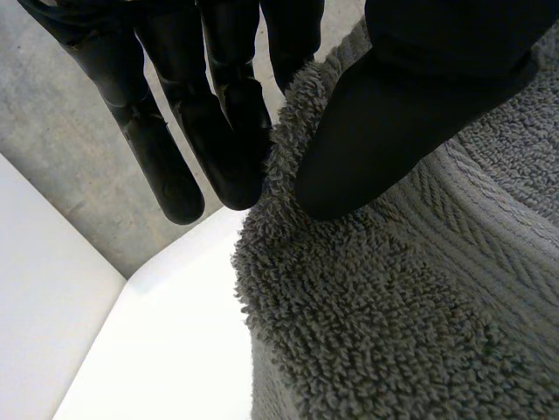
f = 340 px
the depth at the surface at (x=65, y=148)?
51.1 cm
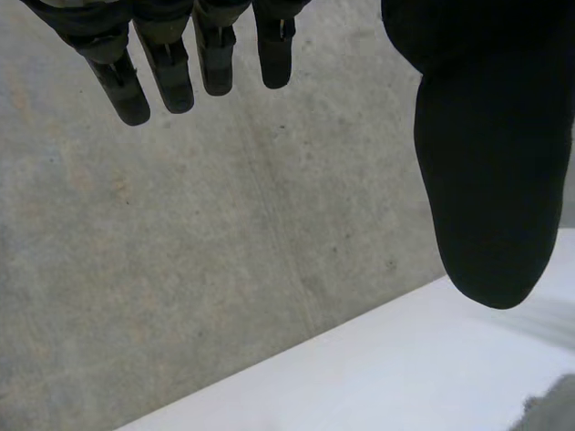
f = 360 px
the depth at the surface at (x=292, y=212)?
72.0 cm
